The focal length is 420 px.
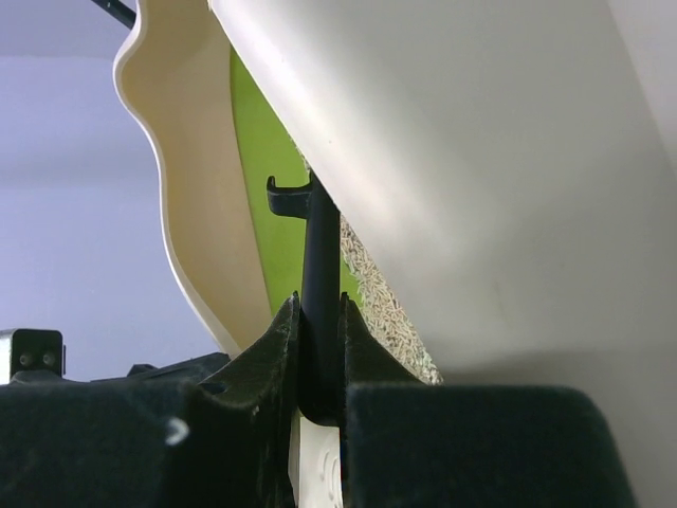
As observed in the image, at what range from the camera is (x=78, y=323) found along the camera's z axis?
0.635m

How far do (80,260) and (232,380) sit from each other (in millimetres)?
700

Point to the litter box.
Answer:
[455, 159]

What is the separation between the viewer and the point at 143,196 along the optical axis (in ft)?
2.333

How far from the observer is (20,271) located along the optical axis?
0.621 meters

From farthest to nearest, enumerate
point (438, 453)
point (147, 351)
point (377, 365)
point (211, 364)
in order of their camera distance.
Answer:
point (147, 351) > point (211, 364) > point (377, 365) > point (438, 453)

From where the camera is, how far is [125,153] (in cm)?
71.5

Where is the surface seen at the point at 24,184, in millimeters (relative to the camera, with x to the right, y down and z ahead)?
(-500, -113, 648)

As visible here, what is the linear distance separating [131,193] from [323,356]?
700 mm

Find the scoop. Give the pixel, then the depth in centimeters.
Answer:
(319, 286), 12.9 centimeters

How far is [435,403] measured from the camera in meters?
0.034

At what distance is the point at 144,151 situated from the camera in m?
0.728

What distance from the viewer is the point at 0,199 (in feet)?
2.074

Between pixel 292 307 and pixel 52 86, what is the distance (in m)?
0.796

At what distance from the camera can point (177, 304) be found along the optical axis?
693 mm

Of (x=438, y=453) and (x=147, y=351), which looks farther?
(x=147, y=351)

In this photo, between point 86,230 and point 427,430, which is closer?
point 427,430

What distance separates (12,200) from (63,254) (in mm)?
112

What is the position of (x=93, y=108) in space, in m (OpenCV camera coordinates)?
(-0.429, -0.256, 0.711)
